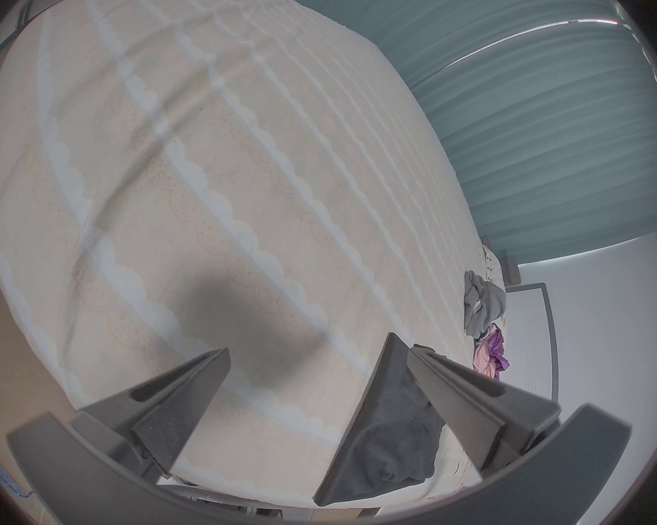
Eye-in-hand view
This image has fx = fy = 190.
By my estimate, the spot at (273, 184) is 15.2 cm from the camera.
The actual distance between the spot at (273, 184) and the spot at (334, 282) is close to 10.3 cm.
Relative to the camera, the spot at (334, 282) sits at a depth of 18.0 cm.
In camera coordinates, the spot at (330, 202) has a depth of 19.4 cm.
